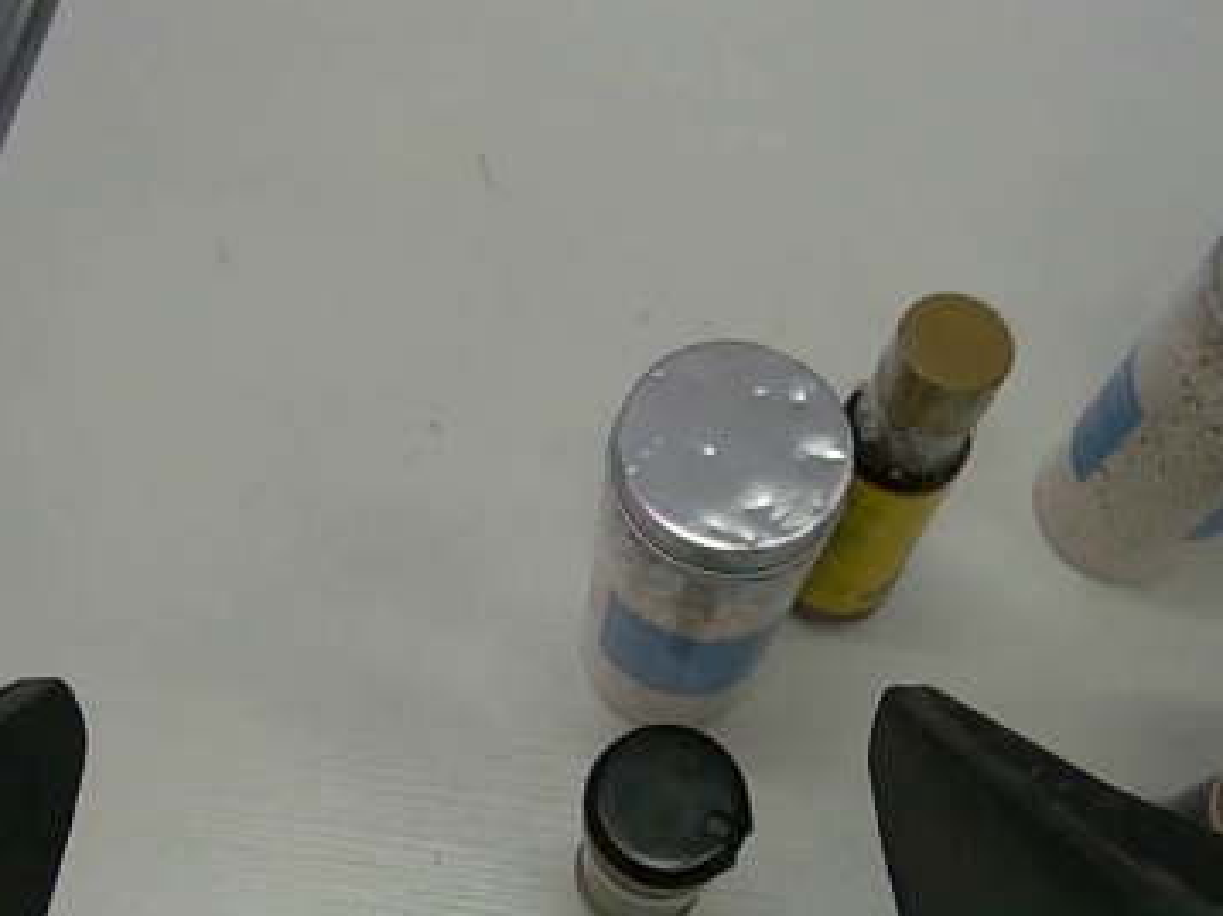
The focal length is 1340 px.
> What's the actual width across the wide silver-lidded jar at 725,442? (Unit: inches)
~2.0 inches
> Where along the depth axis is the yellow-labelled bottle at 944,364, counting from the camera? (Unit: inches)
~12.4 inches
